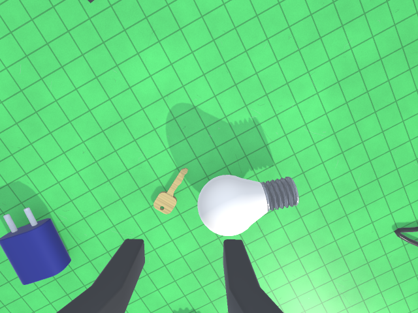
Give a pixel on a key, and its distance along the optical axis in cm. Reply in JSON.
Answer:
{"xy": [168, 196], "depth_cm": 21.6}

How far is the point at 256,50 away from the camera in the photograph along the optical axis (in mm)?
198

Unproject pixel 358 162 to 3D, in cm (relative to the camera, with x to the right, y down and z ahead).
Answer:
(14.2, 0.6, 22.0)

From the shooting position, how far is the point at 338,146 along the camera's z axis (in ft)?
0.711

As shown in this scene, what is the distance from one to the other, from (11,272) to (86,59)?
220 millimetres

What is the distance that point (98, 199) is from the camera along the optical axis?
0.218 meters

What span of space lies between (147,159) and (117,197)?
0.152ft

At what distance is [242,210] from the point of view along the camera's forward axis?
17.3 centimetres

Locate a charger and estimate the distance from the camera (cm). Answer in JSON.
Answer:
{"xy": [34, 249], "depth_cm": 19.8}

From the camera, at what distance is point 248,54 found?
198mm

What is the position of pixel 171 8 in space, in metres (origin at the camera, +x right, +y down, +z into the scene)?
(-0.031, -0.121, 0.189)

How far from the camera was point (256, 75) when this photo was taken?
20.2cm

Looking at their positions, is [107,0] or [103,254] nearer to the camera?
[107,0]

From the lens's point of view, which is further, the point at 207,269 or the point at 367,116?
the point at 207,269

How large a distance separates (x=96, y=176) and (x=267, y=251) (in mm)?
182

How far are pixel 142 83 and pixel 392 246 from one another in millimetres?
294

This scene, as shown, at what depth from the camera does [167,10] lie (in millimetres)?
189

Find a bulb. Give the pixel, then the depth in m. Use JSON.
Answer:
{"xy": [242, 201], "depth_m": 0.174}

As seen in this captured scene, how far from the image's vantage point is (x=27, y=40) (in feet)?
0.622
